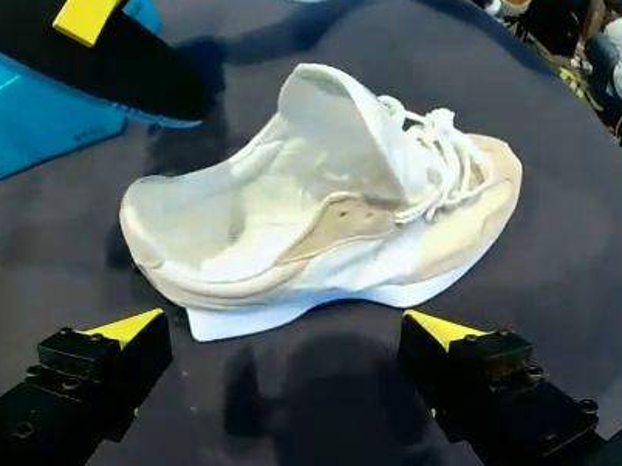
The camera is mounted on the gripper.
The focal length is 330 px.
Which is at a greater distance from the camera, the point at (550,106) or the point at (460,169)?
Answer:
point at (550,106)
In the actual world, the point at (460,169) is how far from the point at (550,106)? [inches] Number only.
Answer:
11.3
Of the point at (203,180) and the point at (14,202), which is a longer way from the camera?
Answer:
point at (14,202)
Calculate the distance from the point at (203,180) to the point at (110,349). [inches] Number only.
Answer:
5.4
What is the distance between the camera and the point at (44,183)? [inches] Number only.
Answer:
12.9
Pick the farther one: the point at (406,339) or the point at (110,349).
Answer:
point at (406,339)
